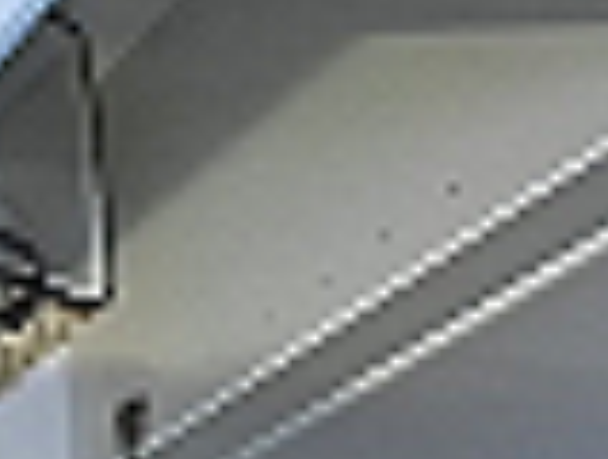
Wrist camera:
<question>What's the camera's distance to the point at (200, 407), in mm?</question>
<answer>927 mm</answer>
<question>Of the two, the point at (567, 223) and the point at (510, 28), which one is farther back?</question>
<answer>the point at (510, 28)</answer>
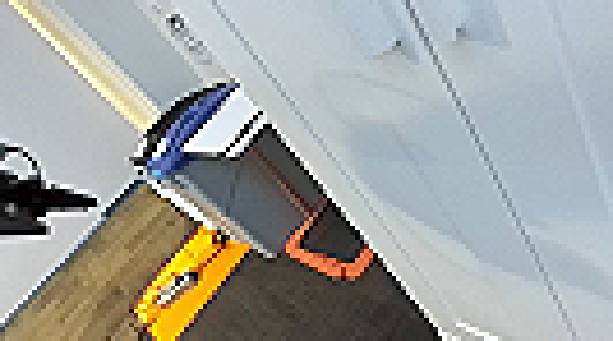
<question>What's the camera's distance to the point at (301, 292), in mm?</question>
<answer>1526 mm</answer>
<question>Of the two, the point at (71, 274) and the yellow board at (186, 288), which one is farther back?</question>
<answer>the point at (71, 274)</answer>
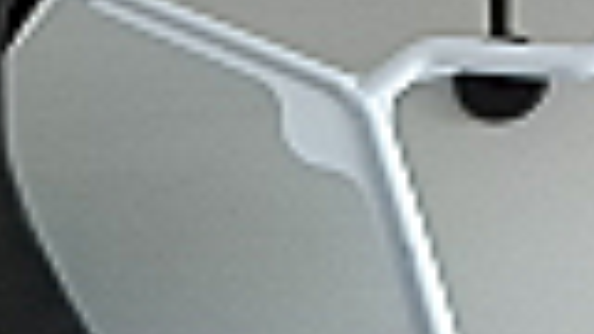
<question>What's the camera's distance to the point at (293, 300), in mm?</question>
<answer>276 mm</answer>
<question>Of the two, the point at (100, 115) and the point at (553, 308), which one is farther back?</question>
<answer>the point at (100, 115)</answer>
